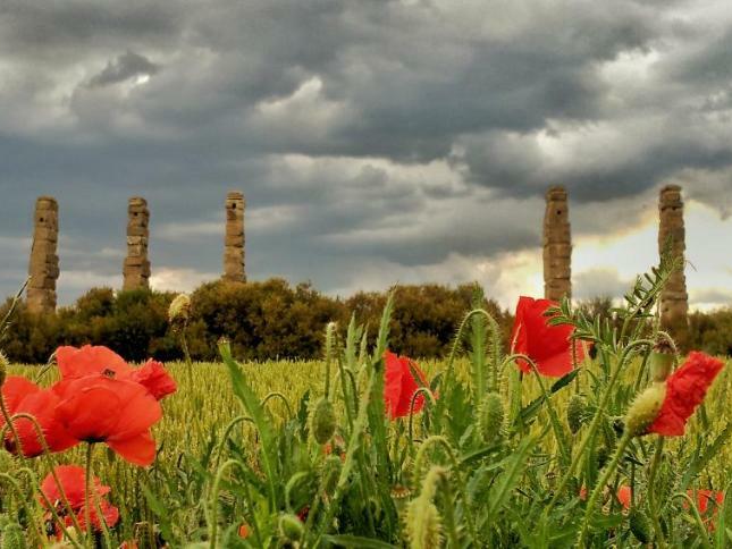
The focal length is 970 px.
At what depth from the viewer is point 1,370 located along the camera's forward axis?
1.11 m

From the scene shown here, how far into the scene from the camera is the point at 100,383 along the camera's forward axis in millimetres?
1278

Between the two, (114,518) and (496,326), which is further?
(114,518)

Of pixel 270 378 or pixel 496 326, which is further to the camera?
pixel 270 378

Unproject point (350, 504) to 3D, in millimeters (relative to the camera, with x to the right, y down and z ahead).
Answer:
(-22, 299, 1262)

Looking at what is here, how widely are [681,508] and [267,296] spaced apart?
41.9ft

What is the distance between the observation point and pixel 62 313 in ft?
47.1

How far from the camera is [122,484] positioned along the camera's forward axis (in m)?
2.66

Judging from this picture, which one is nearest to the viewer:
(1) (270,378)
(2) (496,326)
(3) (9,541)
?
(3) (9,541)

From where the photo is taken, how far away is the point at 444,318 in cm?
1338

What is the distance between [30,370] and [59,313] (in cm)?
777

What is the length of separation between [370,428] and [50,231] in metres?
28.8

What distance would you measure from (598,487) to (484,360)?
1.25 feet

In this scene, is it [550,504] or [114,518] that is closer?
[550,504]

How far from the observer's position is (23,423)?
149cm

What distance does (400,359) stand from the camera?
155 cm

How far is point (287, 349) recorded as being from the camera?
44.0 feet

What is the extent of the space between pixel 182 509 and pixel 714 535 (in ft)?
2.60

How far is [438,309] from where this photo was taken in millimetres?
13423

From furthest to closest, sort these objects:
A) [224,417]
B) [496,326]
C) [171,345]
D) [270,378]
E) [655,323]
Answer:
[171,345] > [270,378] > [224,417] > [655,323] > [496,326]

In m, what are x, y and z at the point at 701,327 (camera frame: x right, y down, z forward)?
(5.92, 0.94, 17.68)

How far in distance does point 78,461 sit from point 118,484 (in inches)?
43.6

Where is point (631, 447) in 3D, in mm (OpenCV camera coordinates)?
(384, 252, 1445)
